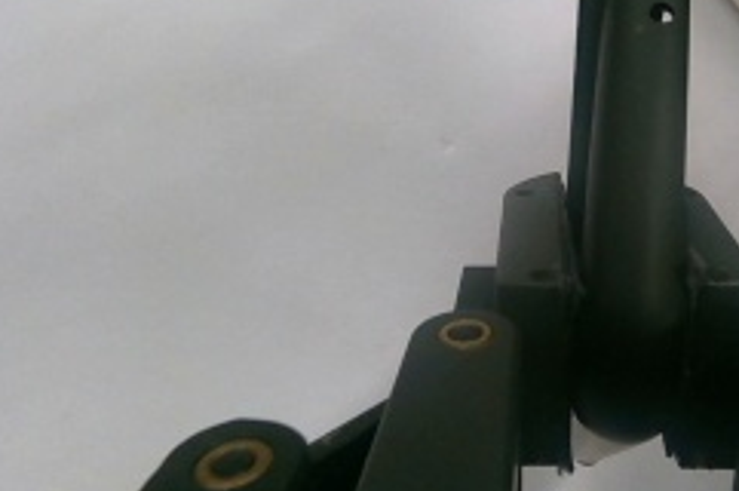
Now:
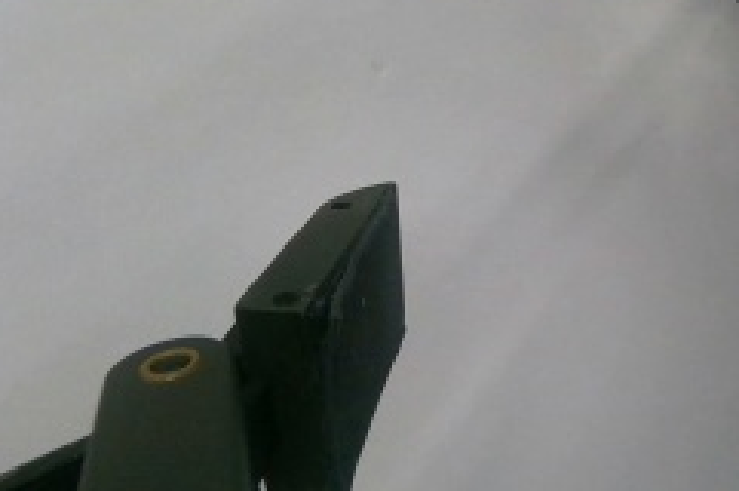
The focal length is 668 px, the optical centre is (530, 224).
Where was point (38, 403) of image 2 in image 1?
[123, 395]
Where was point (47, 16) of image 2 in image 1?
[174, 28]
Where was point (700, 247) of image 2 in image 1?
hidden
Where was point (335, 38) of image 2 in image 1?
[416, 102]
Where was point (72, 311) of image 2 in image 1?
[158, 322]
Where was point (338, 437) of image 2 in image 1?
on the gripper
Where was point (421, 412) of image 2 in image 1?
hidden
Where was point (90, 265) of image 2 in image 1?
[177, 284]
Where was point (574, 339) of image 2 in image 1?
hidden
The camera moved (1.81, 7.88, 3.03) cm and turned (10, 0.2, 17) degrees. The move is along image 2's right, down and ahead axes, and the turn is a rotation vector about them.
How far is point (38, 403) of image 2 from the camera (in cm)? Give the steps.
Match in image 1: (123, 395)
Lens distortion: small
Without the rotation = (123, 395) rotated by (-10, -0.2, -17) degrees = (178, 650)
Parallax in y = 650 - 403 = 247 px
Pixels from centre = 650 - 224 = 426 px
Depth = (focal length · move down - pixels from centre · move ahead) / parallax = (668 · 7.88 - 426 · 3.03) / 247 = (5263.84 - 1290.78) / 247 = 3973.06 / 247 = 16.1 cm
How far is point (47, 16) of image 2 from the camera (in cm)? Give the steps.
Match in image 1: (174, 28)
Lens distortion: small
Without the rotation = (174, 28) rotated by (-10, -0.2, -17) degrees = (155, 257)
Parallax in y = 257 - 16 = 241 px
Pixels from centre = 257 - 224 = 33 px
Depth = (focal length · move down - pixels from centre · move ahead) / parallax = (668 · 7.88 - 33 · 3.03) / 241 = (5263.84 - 99.99) / 241 = 5163.85 / 241 = 21.4 cm
